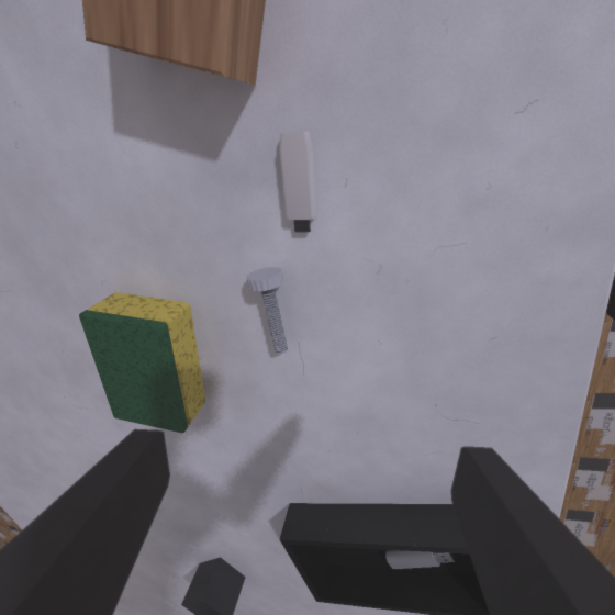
Input: If you measured from the camera, would the bolt near <266, 283> or the tray near <371, 568> be closer?
Output: bolt
Input: If you measured from the camera, would the sponge near <146, 359> or the USB stick near <416, 559> be closer?
Output: sponge
Input: If you measured from the camera, would pixel <176, 268> or the plug near <298, 179> be closer?
Output: plug near <298, 179>
Input: If you measured from the camera, would pixel <182, 500> or pixel <445, 566> be closer?
Output: pixel <445, 566>
Input: If you measured from the camera, would the cube near <214, 589> or pixel <288, 372> be closer?
Output: pixel <288, 372>
Input: If you measured from the camera, would pixel <572, 288> or pixel <196, 258> be closer?
Output: pixel <572, 288>
Input: How far off is pixel <248, 595> from whoever took this picture (mm)? Roughly is fine.
Output: 396
